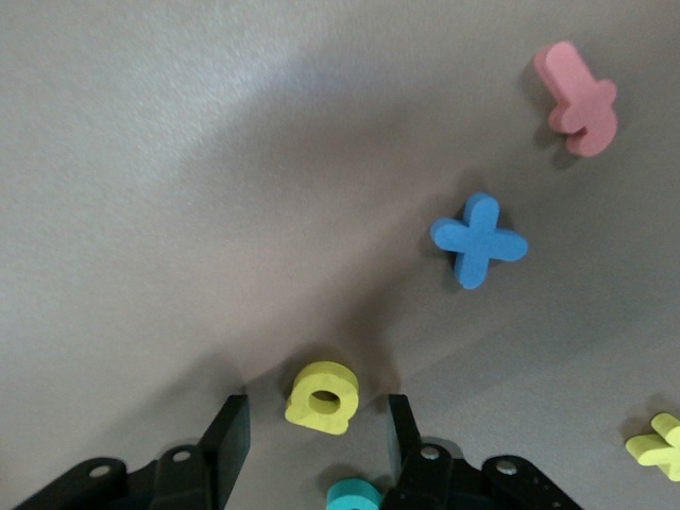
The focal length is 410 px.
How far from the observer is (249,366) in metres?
0.15

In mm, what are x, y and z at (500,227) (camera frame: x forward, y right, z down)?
(134, 51, -10)

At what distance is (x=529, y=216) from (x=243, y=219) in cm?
9.3

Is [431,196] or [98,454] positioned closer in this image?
[431,196]

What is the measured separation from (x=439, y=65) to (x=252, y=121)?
5.7 centimetres

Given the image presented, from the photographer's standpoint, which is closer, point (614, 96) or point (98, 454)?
point (614, 96)

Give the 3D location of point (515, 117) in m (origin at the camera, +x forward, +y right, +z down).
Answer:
(0.124, 0.052, -0.043)

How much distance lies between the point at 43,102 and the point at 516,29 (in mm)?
139

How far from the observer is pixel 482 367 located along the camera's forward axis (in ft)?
0.50

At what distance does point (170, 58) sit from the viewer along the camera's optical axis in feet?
0.38

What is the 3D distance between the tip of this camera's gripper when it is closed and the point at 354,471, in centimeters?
2.8

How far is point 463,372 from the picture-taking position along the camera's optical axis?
152 millimetres

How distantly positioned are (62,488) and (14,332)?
7.2 cm

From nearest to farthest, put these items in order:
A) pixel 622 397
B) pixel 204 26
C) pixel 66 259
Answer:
pixel 204 26
pixel 66 259
pixel 622 397

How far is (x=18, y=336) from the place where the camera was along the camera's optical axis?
14.4 cm

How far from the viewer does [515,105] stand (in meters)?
0.12

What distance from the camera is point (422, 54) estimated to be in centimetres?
11.8

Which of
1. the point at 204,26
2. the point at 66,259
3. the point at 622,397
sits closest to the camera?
the point at 204,26

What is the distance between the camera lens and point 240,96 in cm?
12.0

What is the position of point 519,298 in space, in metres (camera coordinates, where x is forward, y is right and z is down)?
(0.143, 0.061, 0.013)

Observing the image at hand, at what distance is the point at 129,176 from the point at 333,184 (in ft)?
0.21

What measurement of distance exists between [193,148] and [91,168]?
33 mm

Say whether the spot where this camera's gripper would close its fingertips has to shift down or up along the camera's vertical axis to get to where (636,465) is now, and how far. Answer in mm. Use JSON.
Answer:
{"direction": "down", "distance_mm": 23}

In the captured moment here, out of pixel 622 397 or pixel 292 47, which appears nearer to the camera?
pixel 292 47

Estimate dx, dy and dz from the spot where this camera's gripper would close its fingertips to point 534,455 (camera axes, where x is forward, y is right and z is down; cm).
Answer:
(0.1, 8.8, 1.7)

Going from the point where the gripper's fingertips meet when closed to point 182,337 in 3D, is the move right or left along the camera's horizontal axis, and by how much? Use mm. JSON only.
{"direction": "left", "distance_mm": 47}

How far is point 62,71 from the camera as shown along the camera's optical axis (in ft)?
0.38
